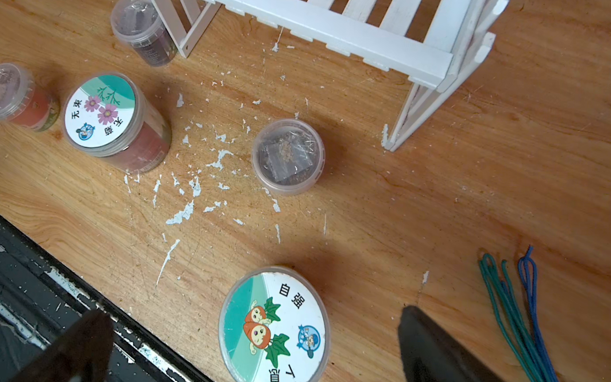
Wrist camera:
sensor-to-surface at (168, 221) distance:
33 centimetres.
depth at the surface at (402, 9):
24 centimetres.
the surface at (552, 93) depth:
37 centimetres.
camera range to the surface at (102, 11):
38 centimetres.
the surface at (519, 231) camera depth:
34 centimetres.
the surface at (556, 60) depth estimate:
38 centimetres.
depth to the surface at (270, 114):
36 centimetres.
